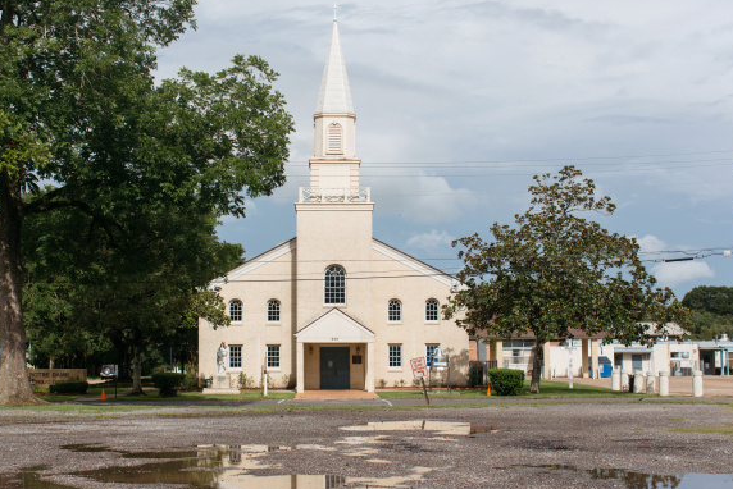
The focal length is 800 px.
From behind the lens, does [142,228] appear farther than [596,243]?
No

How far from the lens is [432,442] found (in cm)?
1581

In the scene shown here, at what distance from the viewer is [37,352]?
173ft

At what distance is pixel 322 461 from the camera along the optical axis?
503 inches

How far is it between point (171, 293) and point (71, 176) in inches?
455

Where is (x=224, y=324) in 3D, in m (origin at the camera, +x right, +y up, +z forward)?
(-7.32, -4.14, 41.04)

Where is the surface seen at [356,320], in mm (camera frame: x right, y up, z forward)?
(-513, -4061, 42406)

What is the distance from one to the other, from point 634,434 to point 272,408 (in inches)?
533

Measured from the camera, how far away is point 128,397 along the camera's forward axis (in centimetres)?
3854

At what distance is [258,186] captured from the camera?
82.7 feet

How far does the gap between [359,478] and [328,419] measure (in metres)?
11.8

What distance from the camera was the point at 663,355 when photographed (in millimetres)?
70948

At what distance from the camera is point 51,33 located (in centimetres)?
2512

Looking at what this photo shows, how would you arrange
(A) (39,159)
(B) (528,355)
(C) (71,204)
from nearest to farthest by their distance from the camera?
(A) (39,159), (C) (71,204), (B) (528,355)

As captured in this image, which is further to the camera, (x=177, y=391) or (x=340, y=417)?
(x=177, y=391)

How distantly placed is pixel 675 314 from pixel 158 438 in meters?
28.5

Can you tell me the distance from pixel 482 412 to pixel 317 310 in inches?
753

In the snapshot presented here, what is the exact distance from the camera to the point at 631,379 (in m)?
42.0

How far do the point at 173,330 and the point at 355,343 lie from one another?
32.0 ft

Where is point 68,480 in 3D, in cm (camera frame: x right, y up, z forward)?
(-406, -322, 1078)

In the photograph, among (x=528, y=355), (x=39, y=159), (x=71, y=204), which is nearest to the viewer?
(x=39, y=159)

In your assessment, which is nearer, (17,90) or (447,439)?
(447,439)

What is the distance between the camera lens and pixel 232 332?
4382cm
